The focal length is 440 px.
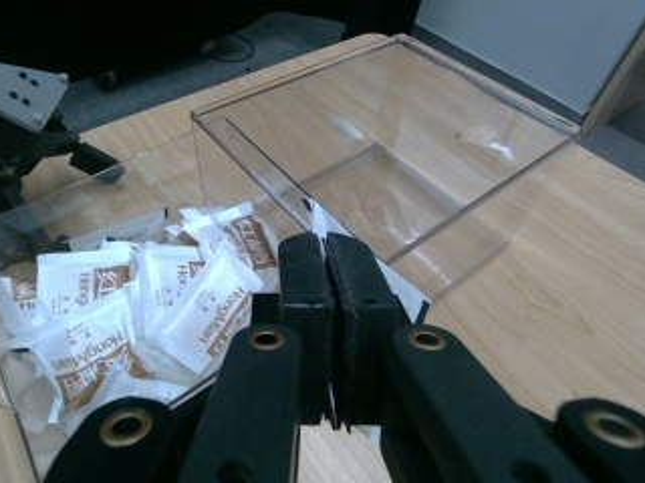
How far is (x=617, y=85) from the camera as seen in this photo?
53.57 inches

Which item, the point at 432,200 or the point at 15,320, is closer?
the point at 15,320

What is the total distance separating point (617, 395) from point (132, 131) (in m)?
0.452

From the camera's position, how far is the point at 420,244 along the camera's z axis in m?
0.217

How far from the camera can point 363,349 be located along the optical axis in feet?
0.255

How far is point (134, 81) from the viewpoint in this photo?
5.101ft

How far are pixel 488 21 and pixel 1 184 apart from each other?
1.629 meters

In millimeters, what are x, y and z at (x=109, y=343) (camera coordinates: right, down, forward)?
(-106, 51, 210)

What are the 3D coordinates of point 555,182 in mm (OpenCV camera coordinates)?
(213, -55, 423)

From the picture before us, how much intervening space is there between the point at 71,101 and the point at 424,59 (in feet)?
4.945

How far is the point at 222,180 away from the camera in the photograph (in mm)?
278

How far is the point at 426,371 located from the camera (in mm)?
65

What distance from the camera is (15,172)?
0.281 metres

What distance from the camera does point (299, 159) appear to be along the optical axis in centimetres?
37.7

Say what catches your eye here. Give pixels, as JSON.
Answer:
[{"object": "white packet", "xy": [404, 292]}]

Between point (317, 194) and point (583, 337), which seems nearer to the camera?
point (583, 337)

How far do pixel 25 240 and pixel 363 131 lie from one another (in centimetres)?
29.2

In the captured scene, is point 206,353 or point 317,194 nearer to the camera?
point 206,353
